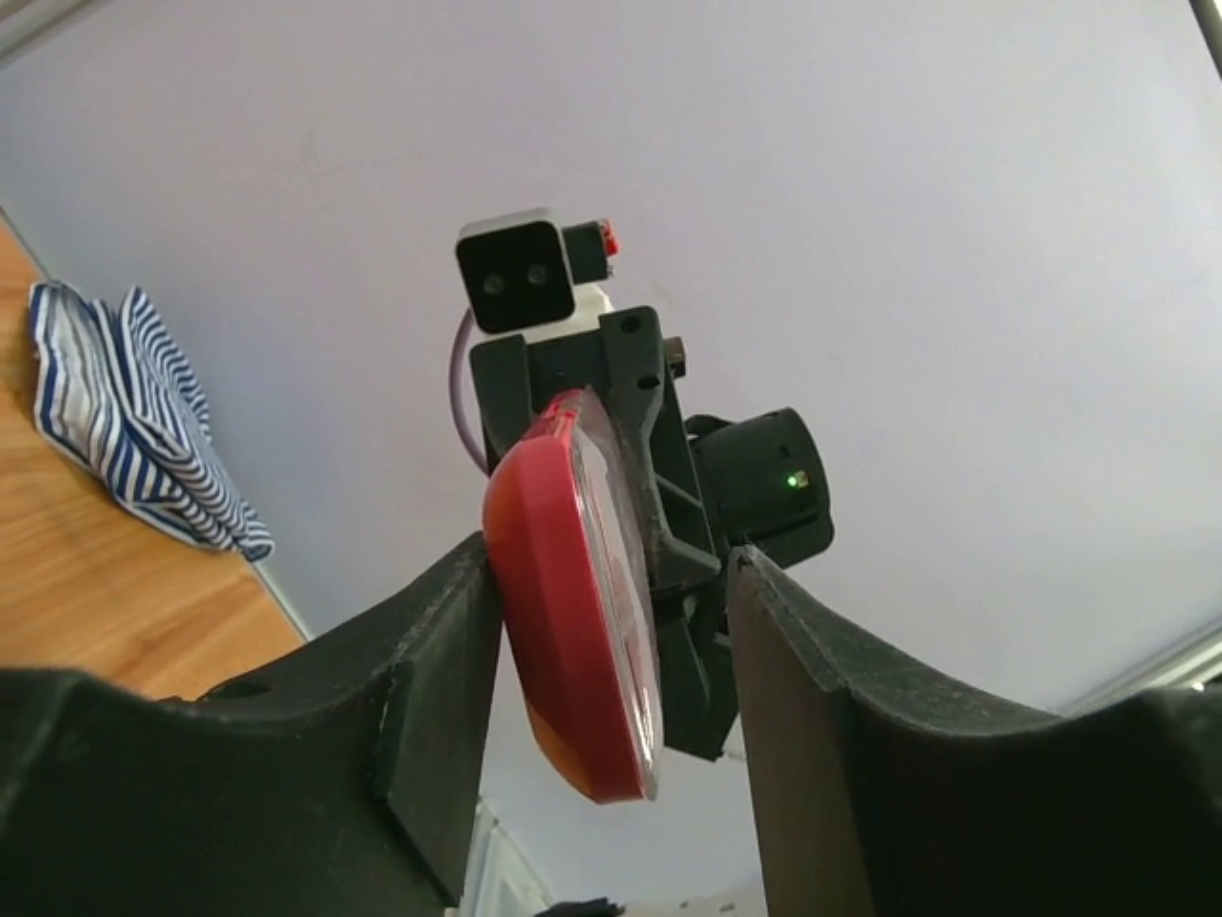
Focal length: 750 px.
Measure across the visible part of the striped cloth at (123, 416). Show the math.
Actual size: about 21.4 cm
Edge pixels: (57, 283), (186, 541)
Size in the image = sqrt((186 - 57)^2 + (541 - 283)^2) = 288 px
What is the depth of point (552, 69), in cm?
62.8
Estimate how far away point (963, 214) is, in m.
0.66
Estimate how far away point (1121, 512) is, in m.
0.72
